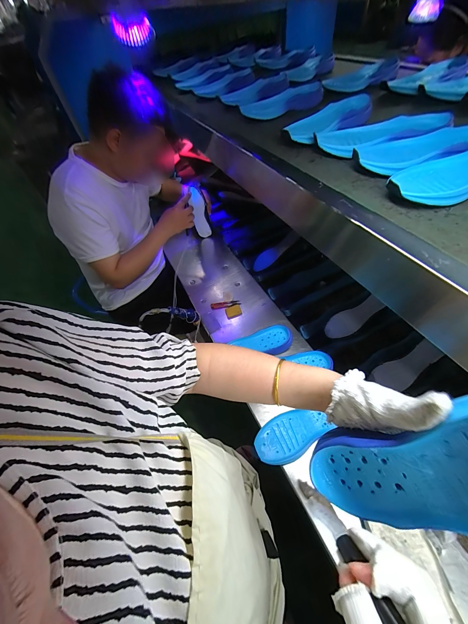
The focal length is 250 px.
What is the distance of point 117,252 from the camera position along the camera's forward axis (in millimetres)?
861

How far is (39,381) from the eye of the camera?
0.587 feet

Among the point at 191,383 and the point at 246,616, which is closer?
the point at 246,616

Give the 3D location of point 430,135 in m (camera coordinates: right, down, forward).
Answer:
(0.364, -0.326, 0.467)

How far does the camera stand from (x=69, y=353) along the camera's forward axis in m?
0.20

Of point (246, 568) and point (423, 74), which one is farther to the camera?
point (423, 74)

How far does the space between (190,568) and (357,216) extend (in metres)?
0.45

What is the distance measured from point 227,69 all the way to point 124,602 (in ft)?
4.90

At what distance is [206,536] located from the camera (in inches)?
7.77

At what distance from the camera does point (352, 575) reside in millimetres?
196

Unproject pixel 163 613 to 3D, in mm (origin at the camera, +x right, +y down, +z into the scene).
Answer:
(-47, 201, 168)

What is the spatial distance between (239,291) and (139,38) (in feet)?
2.20

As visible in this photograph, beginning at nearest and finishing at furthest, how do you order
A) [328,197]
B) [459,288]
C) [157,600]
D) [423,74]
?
[157,600] → [459,288] → [328,197] → [423,74]

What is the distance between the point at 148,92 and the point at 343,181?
1.908 ft

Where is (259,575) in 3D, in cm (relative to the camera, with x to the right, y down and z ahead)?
(2.6, 25.9, 24.8)

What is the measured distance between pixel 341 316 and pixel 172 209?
666mm

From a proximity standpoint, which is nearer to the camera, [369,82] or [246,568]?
[246,568]

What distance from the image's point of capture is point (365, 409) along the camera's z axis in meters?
0.24

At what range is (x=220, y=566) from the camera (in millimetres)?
189

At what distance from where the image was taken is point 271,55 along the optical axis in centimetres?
124.2

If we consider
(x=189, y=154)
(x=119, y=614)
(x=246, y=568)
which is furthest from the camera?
(x=189, y=154)

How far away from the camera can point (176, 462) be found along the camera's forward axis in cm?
22.6

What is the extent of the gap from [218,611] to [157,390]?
173 millimetres
